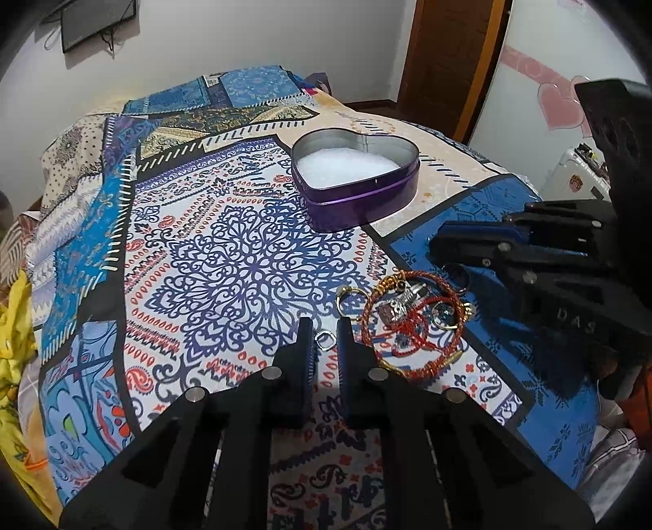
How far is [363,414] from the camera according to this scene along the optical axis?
6.5cm

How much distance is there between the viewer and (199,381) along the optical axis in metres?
0.087

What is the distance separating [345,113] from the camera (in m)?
0.301

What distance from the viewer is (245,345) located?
11.0cm

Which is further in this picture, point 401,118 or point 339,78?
point 401,118

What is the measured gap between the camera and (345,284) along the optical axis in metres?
0.143

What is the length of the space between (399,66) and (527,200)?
214.0 centimetres

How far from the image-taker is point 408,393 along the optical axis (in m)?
0.068

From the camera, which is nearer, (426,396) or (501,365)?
(426,396)

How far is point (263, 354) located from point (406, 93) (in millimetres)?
2248

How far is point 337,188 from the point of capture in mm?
143

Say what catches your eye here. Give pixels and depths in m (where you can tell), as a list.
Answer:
- small silver ring [324,339]
- tangled bracelets [412,322]
- patterned bedspread [228,261]: 0.154 m
- heart-shaped tin [359,204]: 0.155 m

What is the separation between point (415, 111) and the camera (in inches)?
66.97

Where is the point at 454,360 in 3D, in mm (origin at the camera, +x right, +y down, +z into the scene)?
(65, 49, 108)

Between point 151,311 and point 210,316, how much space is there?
0.039 meters

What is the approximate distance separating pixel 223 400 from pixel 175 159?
0.258 meters

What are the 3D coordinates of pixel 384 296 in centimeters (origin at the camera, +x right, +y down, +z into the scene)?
(3.2, 1.9, 13.7)

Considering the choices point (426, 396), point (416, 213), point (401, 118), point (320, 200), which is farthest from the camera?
point (401, 118)
